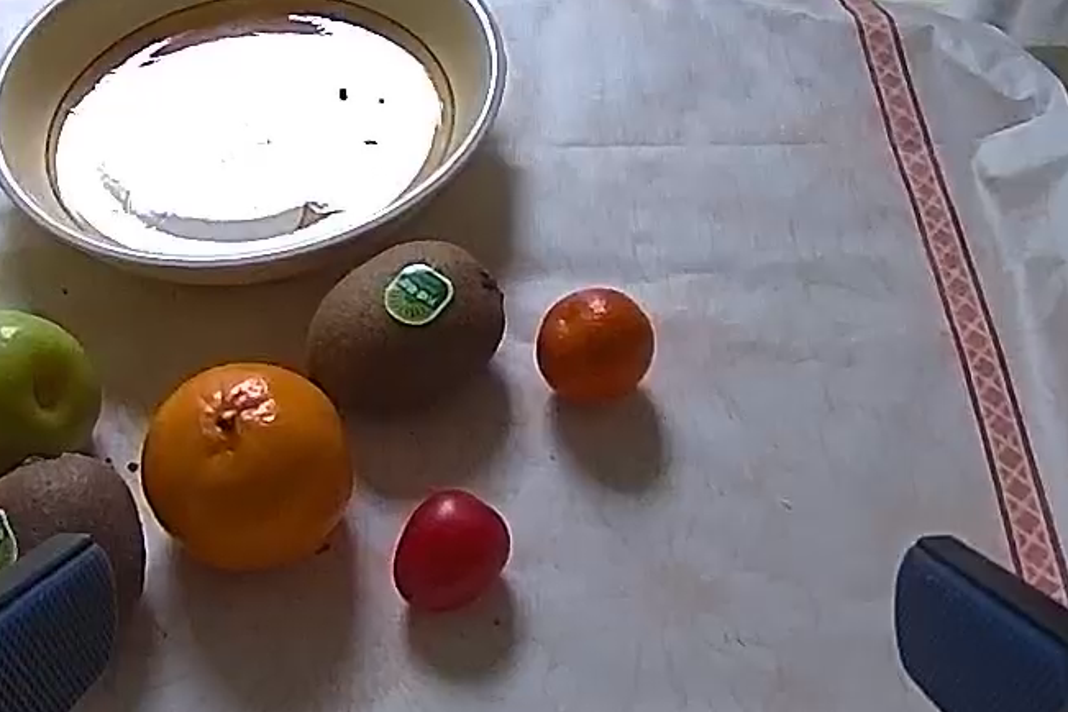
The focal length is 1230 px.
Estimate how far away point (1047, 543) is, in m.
0.36
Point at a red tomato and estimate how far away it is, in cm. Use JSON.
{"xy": [455, 540], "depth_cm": 33.6}
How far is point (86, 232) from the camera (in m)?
0.39
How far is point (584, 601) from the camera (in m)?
0.35
